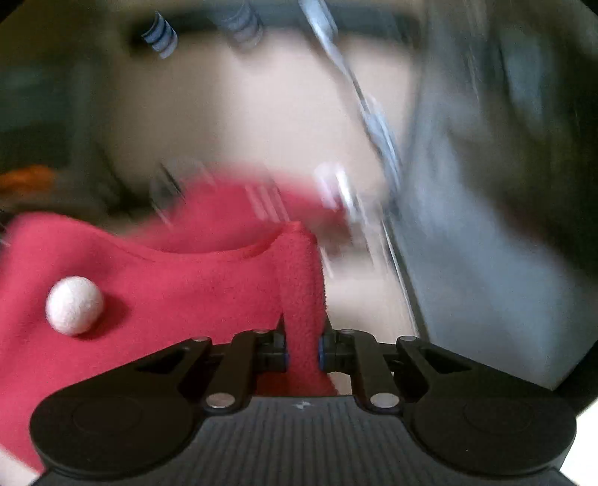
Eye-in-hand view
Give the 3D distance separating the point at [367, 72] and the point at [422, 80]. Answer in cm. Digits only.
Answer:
9.3
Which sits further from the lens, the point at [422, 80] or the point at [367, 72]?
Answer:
point at [367, 72]
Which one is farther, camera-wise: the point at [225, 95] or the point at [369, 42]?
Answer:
point at [225, 95]
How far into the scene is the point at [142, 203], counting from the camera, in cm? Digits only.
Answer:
45.1
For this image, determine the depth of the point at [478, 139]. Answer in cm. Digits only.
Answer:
21.5
